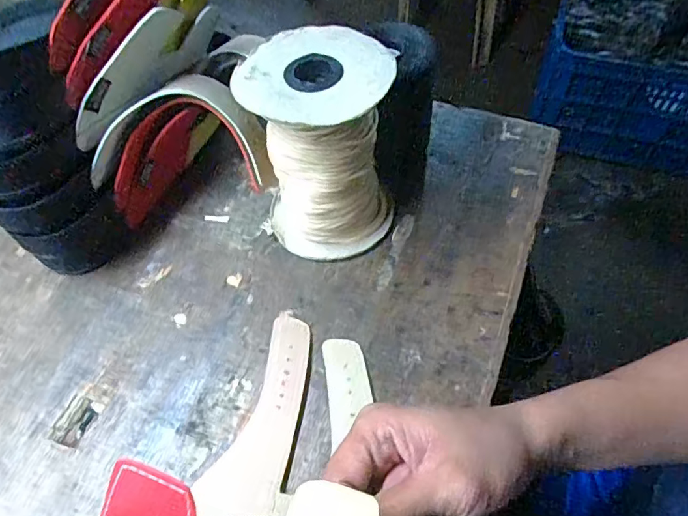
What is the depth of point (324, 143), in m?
0.332
